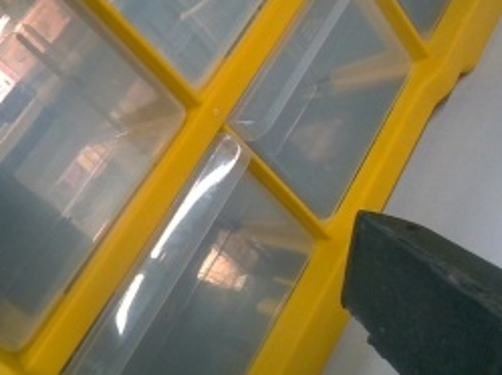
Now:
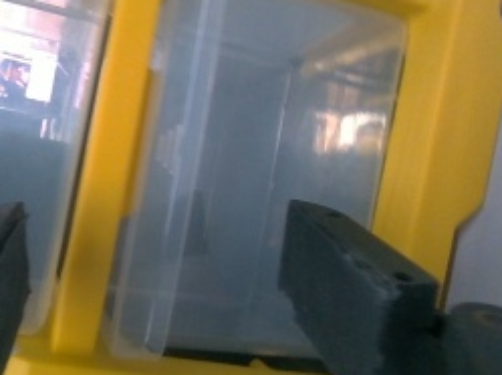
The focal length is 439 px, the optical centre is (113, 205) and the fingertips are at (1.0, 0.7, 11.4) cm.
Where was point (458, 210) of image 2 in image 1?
[307, 373]
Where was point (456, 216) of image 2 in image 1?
out of view
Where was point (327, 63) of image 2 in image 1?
[258, 239]
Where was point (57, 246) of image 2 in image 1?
[55, 295]
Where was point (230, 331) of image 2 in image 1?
out of view
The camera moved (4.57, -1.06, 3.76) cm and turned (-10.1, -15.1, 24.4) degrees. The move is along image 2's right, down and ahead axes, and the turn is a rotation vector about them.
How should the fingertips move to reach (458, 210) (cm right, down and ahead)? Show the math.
In image 1: (307, 373)
Lens distortion: small
Corrected for the turn = (307, 373) rotated by (10.1, 15.1, -24.4) degrees = (501, 180)
Parallax in x = 501 - 458 = 43 px
Pixels from centre = 501 - 113 = 388 px
Depth = (focal length * move right - pixels from centre * move ahead) / parallax = (439 * 4.57 - 388 * 3.76) / 43 = (2006.23 - 1458.88) / 43 = 547.35 / 43 = 12.7 cm
Right of the camera = (x - centre x) * depth / focal length = (458 - 113) * 12.7 / 439 = 10.0 cm
Down from the camera = (y - centre y) * depth / focal length = (210 - 205) * 12.7 / 439 = 0.1 cm
From the fingertips = (right, down, depth) - fingertips = (10.0, 0.1, 12.7) - (1.0, 0.7, 11.4) = (9.0, -0.6, 1.3) cm
Between the fingers? no
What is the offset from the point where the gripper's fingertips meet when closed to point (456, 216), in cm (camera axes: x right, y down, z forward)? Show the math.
In image 1: out of view, so can't triangulate
Depth ≈ 12.9 cm
Right of the camera = (x - centre x) * depth / focal length = (456 - 113) * 12.9 / 439 = 10.1 cm
Down from the camera = (y - centre y) * depth / focal length = (216 - 205) * 12.9 / 439 = 0.3 cm
From the fingertips = (right, down, depth) - fingertips = (10.1, 0.3, 12.9) - (1.0, 0.7, 11.4) = (9.1, -0.4, 1.5) cm
Between the fingers? no
